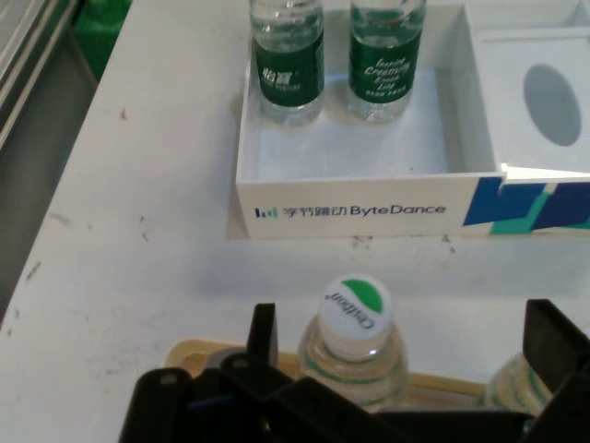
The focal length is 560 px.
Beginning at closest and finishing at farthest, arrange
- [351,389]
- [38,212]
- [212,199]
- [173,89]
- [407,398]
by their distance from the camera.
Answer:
[351,389] → [407,398] → [212,199] → [173,89] → [38,212]

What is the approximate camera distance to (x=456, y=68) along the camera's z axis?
1.750 feet

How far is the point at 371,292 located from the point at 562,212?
0.268 meters

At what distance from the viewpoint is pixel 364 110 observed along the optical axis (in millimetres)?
525

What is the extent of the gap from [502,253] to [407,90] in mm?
168

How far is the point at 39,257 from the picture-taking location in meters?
0.492

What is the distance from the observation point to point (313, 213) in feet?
1.471

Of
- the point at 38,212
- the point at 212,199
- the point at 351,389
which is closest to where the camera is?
the point at 351,389

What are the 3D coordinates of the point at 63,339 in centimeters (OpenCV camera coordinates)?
(-18.5, 9.4, 45.0)

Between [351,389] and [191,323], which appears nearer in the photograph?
[351,389]

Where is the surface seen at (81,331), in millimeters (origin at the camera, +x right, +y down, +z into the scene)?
(-172, 88, 452)

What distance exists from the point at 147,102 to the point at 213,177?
12.7 cm

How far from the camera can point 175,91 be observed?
58.9 cm

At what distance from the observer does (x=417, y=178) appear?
15.92 inches

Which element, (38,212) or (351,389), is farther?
(38,212)

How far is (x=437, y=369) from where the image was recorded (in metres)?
0.411

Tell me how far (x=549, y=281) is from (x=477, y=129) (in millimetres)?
133

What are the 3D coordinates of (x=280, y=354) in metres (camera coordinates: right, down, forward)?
(-0.011, 0.099, 0.414)

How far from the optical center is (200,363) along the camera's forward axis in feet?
1.390

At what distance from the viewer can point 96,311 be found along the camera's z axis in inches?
18.10

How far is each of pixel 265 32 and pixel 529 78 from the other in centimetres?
21.7

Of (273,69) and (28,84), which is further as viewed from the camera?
(28,84)

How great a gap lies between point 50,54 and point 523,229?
62.9 cm
